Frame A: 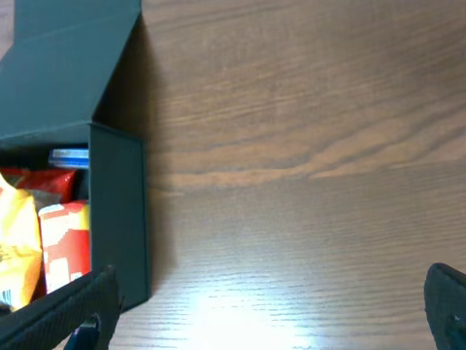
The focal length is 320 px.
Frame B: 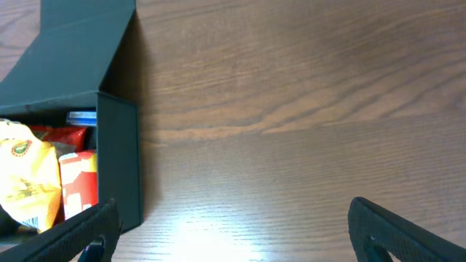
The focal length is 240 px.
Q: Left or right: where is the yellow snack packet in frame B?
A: left
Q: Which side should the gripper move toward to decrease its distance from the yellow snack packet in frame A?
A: left
